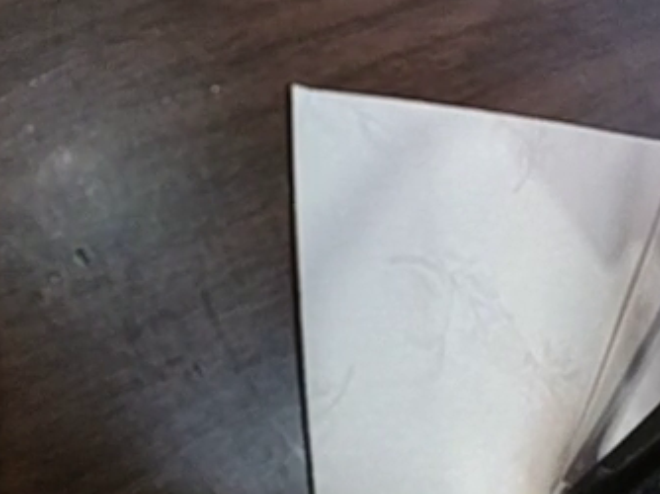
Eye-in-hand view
Check which of pixel column 161, row 439 and pixel column 520, row 319 is farther from the camera.
Pixel column 520, row 319
From where this photo was taken, how far away is pixel column 307, row 313?
94 mm
Camera distance of pixel column 386, row 24?
105 mm
Let me know the depth of pixel column 273, row 279.
93 mm
Report the depth value at pixel column 72, row 433.
77 mm
